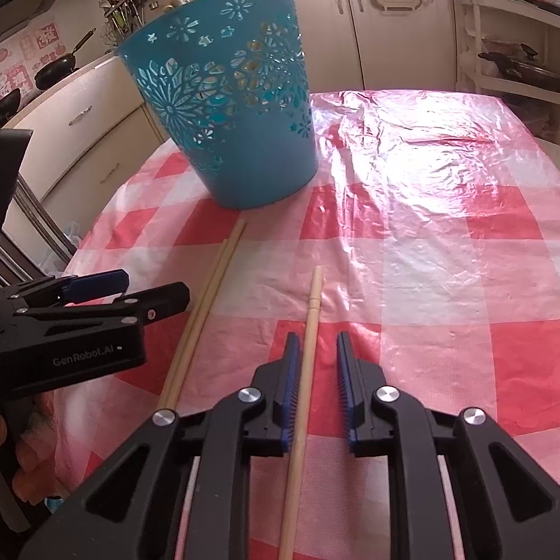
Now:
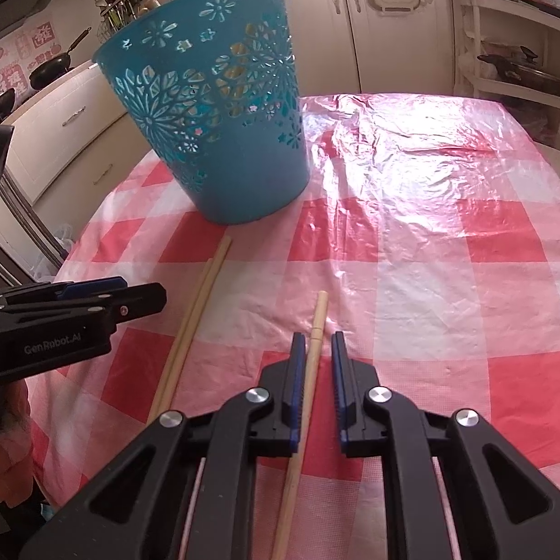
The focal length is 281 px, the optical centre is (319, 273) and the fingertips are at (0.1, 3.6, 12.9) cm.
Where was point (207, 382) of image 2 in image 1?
[224, 351]
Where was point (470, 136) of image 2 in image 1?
[470, 128]
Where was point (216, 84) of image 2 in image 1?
[234, 76]
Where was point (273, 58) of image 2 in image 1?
[285, 54]
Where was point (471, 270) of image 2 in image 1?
[471, 245]
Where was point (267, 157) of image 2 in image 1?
[279, 145]
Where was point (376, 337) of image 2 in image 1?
[383, 304]
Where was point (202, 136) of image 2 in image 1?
[220, 124]
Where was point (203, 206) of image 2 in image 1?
[218, 193]
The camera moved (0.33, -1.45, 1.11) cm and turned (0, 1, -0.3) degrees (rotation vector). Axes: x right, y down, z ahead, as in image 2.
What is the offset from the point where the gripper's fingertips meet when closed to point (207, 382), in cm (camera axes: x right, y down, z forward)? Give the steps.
In image 1: (224, 351)
Lens distortion: too large to triangulate
Estimated depth ≈ 13.0 cm
Right of the camera ≈ -5.8 cm
Down from the camera ≈ 5.7 cm
From the fingertips = (right, down, depth) - fingertips = (-5.8, 5.7, 13.0) - (0.1, 3.6, 12.9) = (-5.9, 2.1, 0.1) cm
Is that point where the fingertips would close? no
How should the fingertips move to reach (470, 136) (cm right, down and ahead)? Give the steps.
In image 1: (470, 128)
Lens distortion: too large to triangulate
Estimated depth ≈ 22.1 cm
Right of the camera ≈ 14.8 cm
Down from the camera ≈ -13.3 cm
From the fingertips = (right, down, depth) - fingertips = (14.8, -13.3, 22.1) - (0.1, 3.6, 12.9) = (14.7, -16.9, 9.2) cm
Is that point where the fingertips would close? no
